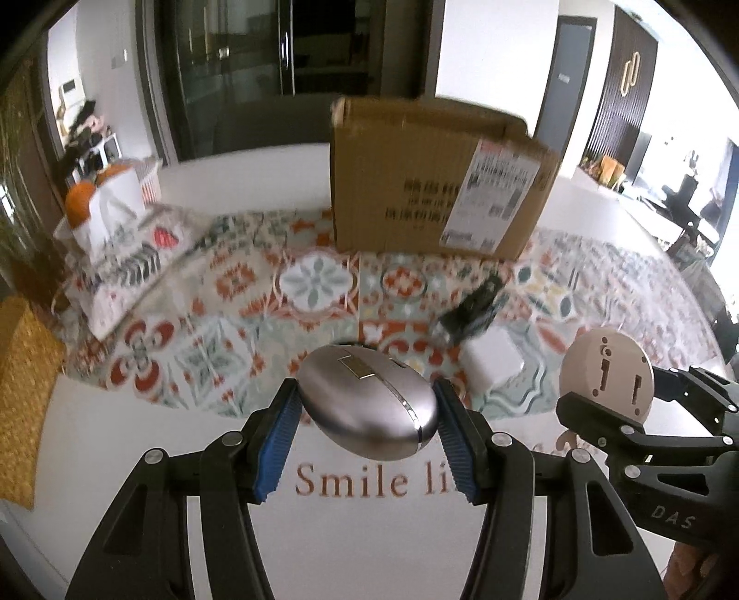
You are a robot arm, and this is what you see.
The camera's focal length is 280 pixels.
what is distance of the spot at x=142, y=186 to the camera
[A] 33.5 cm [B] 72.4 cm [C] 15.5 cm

A

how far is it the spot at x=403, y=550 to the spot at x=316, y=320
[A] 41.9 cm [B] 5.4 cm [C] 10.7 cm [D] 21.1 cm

D

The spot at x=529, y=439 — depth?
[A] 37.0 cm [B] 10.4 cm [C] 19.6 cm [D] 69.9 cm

C

